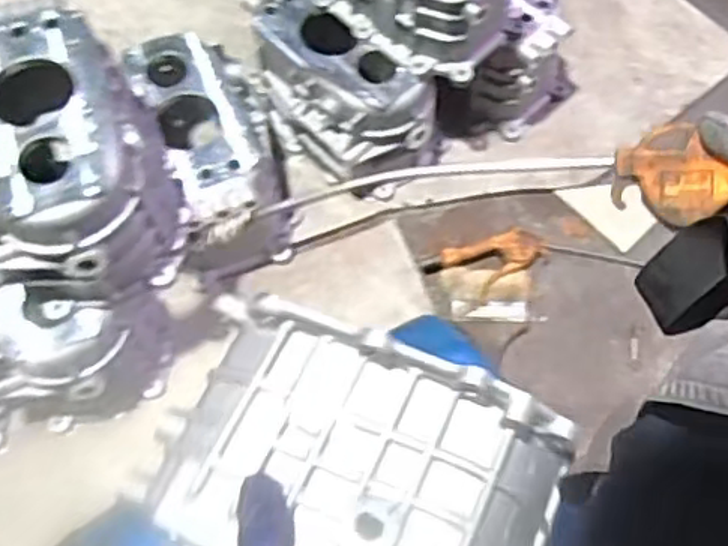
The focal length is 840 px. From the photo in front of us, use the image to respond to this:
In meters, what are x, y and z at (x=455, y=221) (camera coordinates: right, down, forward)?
(0.118, -0.066, 1.050)

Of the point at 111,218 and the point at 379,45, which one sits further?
the point at 379,45

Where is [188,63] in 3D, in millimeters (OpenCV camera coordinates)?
(-202, -247, 998)

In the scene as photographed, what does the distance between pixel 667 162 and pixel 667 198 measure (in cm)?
2.0

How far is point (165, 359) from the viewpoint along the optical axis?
0.985m

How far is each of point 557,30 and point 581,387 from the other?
0.424m

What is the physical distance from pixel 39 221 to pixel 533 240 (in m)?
0.572

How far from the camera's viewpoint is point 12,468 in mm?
947

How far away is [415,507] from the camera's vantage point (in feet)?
1.688

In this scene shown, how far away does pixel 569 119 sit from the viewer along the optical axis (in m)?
1.100

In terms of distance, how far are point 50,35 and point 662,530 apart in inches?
29.60

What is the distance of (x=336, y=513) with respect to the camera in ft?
1.697

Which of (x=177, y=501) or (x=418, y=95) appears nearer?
(x=177, y=501)

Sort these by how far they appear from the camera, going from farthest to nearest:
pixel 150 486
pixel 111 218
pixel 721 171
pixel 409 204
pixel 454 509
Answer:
pixel 409 204 → pixel 111 218 → pixel 150 486 → pixel 454 509 → pixel 721 171

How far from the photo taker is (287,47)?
0.995 metres

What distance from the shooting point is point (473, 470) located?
20.65 inches

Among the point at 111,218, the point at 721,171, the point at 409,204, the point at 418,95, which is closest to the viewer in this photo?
the point at 721,171

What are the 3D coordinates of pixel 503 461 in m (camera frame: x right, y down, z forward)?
(0.089, 0.118, 0.529)

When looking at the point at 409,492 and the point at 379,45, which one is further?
the point at 379,45

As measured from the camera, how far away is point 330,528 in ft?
1.682

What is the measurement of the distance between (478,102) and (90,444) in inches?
24.12

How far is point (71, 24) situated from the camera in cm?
82.6

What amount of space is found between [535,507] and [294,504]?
5.94 inches
